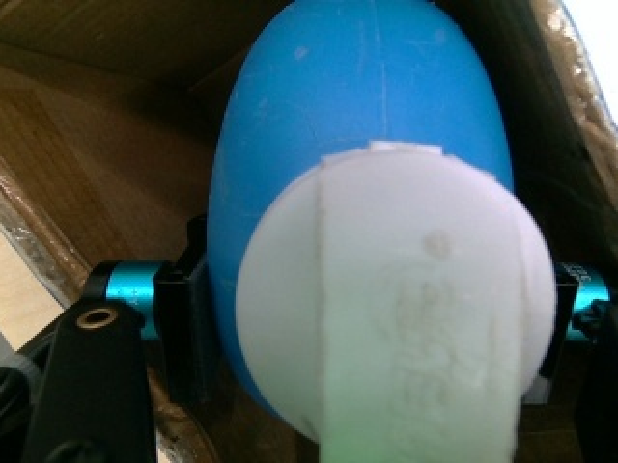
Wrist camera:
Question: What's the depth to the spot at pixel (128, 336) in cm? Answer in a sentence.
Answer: I'd say 6.8 centimeters.

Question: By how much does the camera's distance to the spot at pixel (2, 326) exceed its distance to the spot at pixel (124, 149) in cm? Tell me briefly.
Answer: by 20.5 centimeters

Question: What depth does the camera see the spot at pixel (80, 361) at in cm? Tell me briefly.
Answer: Around 6.2 centimeters.

